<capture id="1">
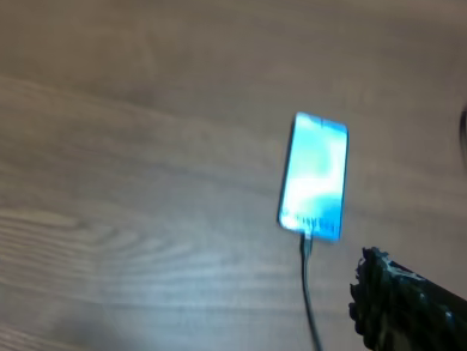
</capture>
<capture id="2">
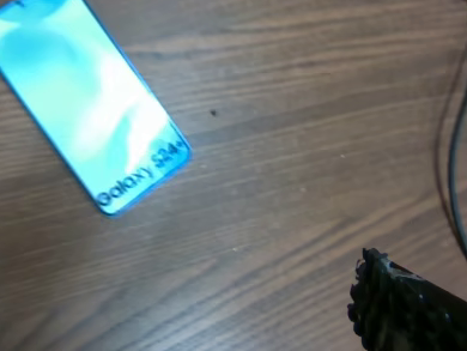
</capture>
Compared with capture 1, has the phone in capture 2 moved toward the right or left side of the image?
left
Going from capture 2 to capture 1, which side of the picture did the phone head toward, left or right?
right
